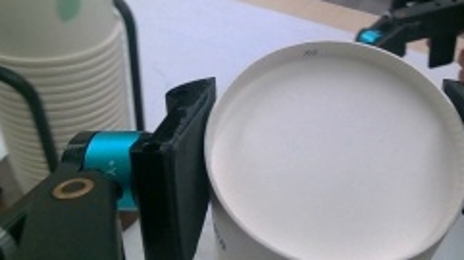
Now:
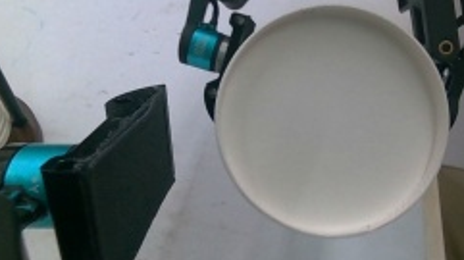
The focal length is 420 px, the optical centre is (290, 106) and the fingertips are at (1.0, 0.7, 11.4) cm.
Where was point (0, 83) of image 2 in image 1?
[140, 126]
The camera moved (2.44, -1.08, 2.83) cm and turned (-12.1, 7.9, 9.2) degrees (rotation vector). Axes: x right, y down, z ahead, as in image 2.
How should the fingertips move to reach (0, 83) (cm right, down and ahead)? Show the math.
Same point in image 1: (140, 126)
Lens distortion: small
Without the rotation = (140, 126) rotated by (12.1, -7.9, -9.2) degrees = (68, 66)
Parallax in x = 68 - 0 = 68 px
Pixels from centre = 68 - 290 = -222 px
Depth = (focal length × move right - pixels from centre × move ahead) / parallax = (420 × 2.44 - (-222) × 2.83) / 68 = (1024.8 - (-628.26)) / 68 = 1653.06 / 68 = 24.3 cm
Right of the camera ≈ -17.0 cm
Down from the camera ≈ -1.3 cm
Offset = (right, down, depth) - fingertips = (-17.0, -1.3, 24.3) - (1.0, 0.7, 11.4) = (-18.0, -2.0, 12.9) cm
Is that point where the fingertips would close? no
